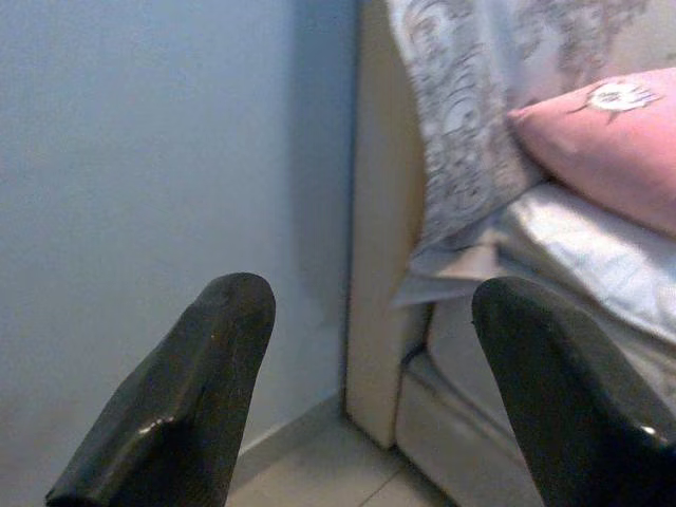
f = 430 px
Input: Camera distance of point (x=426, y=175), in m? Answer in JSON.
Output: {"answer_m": 0.518}
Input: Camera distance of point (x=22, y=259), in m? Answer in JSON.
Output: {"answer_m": 0.453}
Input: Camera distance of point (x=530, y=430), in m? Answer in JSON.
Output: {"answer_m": 0.079}
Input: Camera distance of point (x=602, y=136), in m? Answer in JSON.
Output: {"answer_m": 0.489}
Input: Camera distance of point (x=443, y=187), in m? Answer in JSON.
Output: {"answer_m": 0.530}
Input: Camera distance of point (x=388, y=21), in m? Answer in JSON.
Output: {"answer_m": 0.470}
